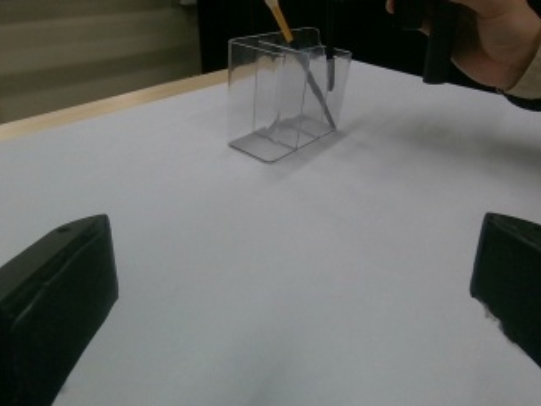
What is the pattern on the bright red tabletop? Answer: The tabletop isn't red; it is plain white.
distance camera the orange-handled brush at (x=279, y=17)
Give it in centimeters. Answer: Around 35.3 centimetres.
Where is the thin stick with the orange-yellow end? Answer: In the clear organizer
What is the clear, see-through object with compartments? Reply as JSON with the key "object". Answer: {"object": "organizer"}
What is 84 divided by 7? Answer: 84 divided by 7 is 12.
